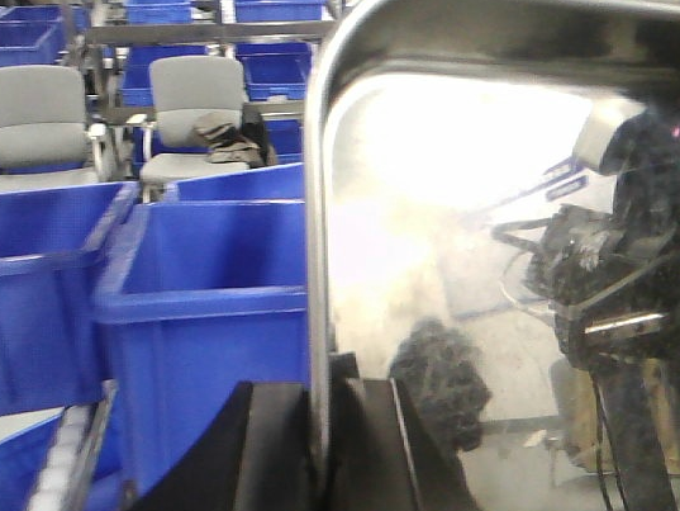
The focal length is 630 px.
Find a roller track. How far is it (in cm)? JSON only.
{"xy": [48, 506], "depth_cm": 53.7}
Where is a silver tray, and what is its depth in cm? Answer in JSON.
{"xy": [478, 216], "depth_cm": 17.1}
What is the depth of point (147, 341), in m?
0.474
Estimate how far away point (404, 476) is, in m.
0.090
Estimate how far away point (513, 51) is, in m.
0.162
